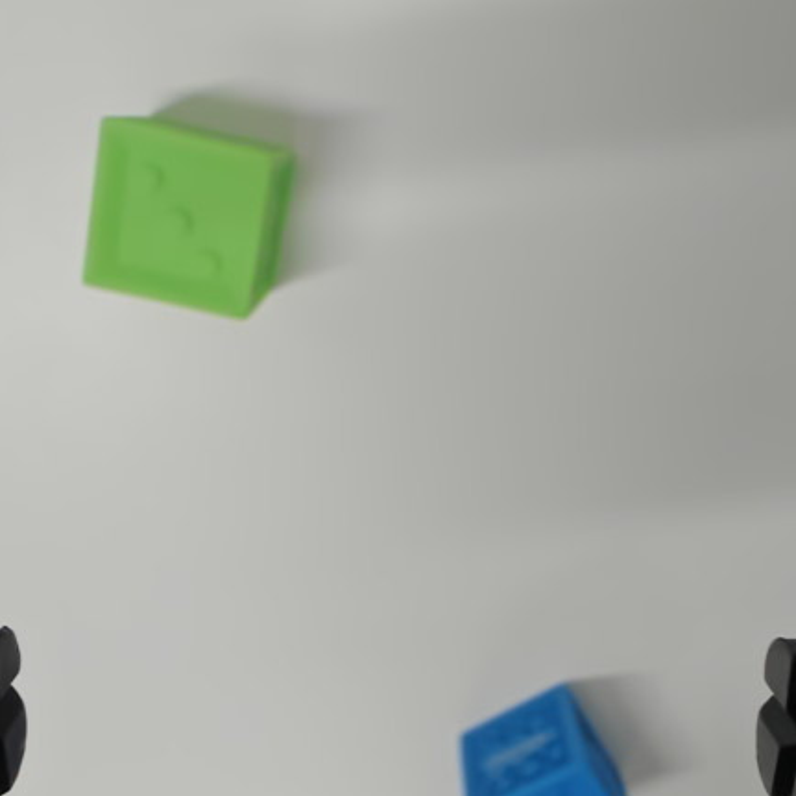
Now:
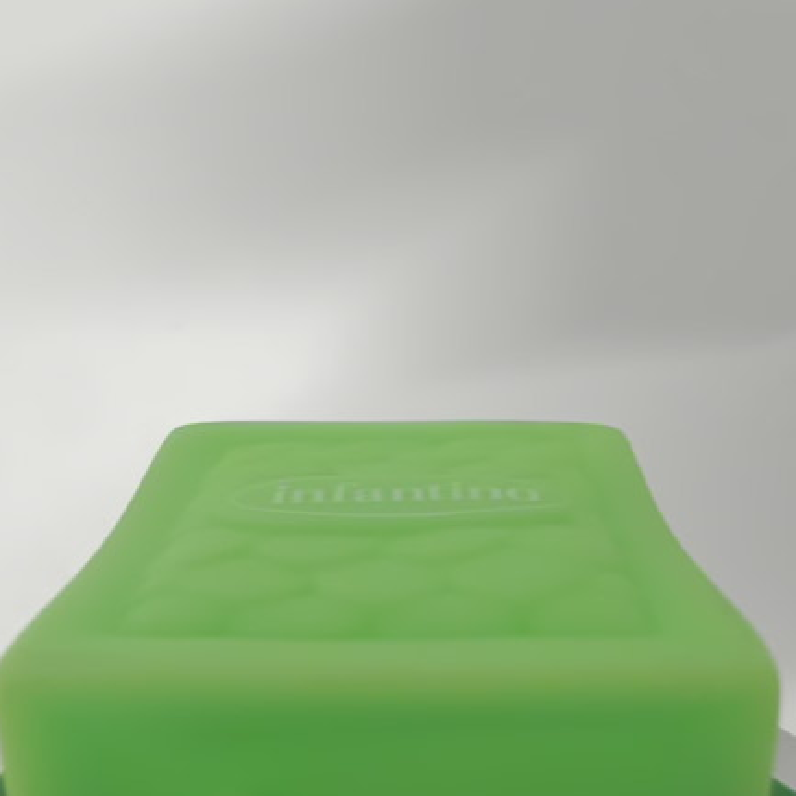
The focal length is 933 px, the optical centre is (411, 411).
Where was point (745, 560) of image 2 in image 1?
[408, 358]
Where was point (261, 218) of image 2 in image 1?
[136, 69]
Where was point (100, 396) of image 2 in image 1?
[13, 164]
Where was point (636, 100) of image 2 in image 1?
[375, 46]
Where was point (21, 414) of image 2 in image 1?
out of view
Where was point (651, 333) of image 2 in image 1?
[368, 196]
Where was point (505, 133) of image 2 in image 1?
[294, 49]
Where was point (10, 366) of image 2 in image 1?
out of view
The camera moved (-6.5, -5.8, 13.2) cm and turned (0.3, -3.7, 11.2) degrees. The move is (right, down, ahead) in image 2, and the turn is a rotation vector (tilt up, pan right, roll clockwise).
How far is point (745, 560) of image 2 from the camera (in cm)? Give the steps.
In image 1: (408, 358)
Lens distortion: small
Without the rotation = (408, 358) rotated by (-0.3, 3.7, -11.2) degrees = (458, 359)
Parallax in x = 458 - 745 = -287 px
Pixels from centre = 458 - 411 = 47 px
Depth = (focal length * move right - pixels from centre * move ahead) / parallax = (933 * (-6.5) - 47 * 13.2) / (-287) = (-6064.5 - 620.4) / (-287) = -6684.9 / (-287) = 23.3 cm
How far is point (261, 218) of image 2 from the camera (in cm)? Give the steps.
In image 1: (136, 69)
Lens distortion: small
Without the rotation = (136, 69) rotated by (-0.3, 3.7, -11.2) degrees = (141, 134)
Parallax in x = 141 - 261 = -120 px
Pixels from centre = 141 - 411 = -270 px
Depth = (focal length * move right - pixels from centre * move ahead) / parallax = (933 * (-6.5) - (-270) * 13.2) / (-120) = (-6064.5 - (-3564)) / (-120) = -2500.5 / (-120) = 20.8 cm
